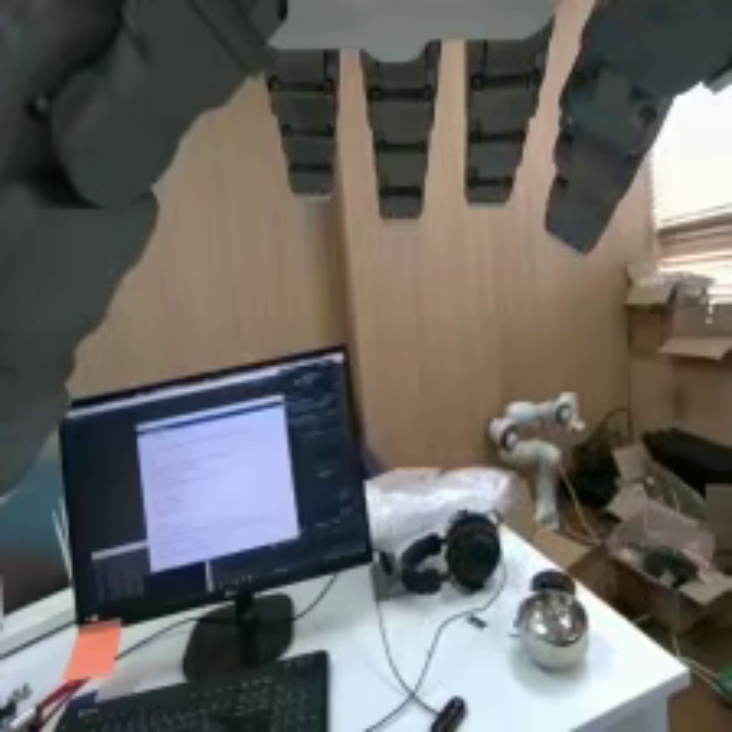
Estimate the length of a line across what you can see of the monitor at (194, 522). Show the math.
Physical span: about 54.4 cm
Edges: (70, 538), (365, 502)
Span in pixels = sqrt((365 - 70)^2 + (538 - 502)^2) = 297 px
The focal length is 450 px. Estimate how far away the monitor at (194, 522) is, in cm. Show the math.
Depth = focal length * physical span / span in pixels = 450 * 54.4 / 297 = 82.4 cm
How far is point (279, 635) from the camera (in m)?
0.846
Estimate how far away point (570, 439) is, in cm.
306.9
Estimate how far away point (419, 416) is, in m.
2.584
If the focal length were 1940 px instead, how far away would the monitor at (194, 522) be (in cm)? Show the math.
Depth = focal length * physical span / span in pixels = 1940 * 54.4 / 297 = 355.3 cm
